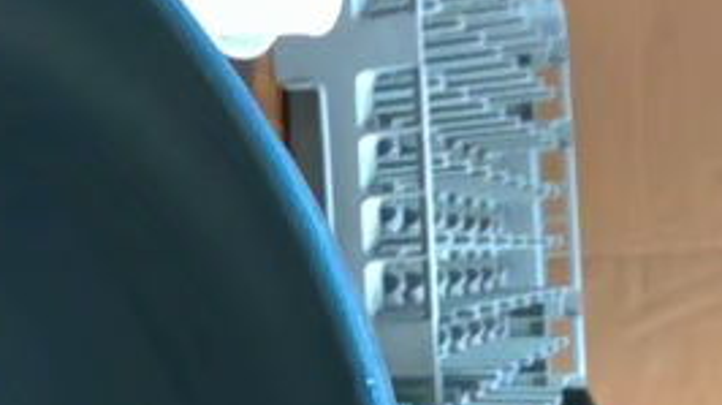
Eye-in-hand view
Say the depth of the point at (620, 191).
109.7 cm.
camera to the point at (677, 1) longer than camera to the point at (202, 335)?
Yes.
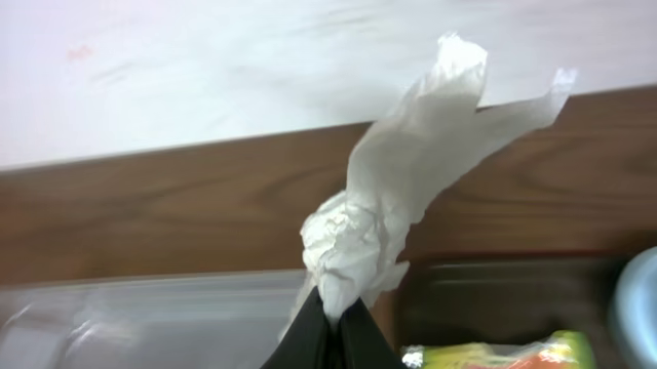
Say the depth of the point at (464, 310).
29.1 cm.
